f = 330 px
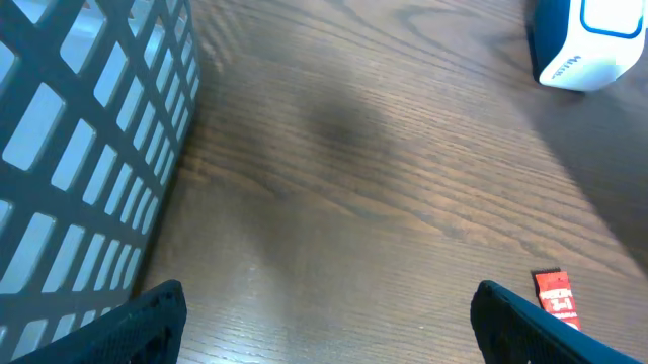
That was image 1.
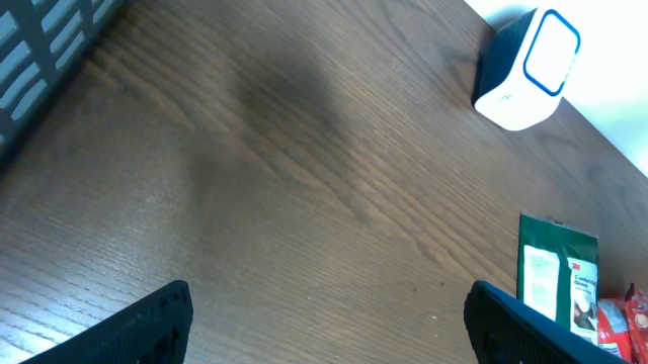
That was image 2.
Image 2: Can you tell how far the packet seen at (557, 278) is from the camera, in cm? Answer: 42.0 centimeters
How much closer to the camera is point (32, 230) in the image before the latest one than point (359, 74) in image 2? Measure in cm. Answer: 24.2 centimeters
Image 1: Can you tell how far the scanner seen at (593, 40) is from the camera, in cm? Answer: 33.7 centimeters
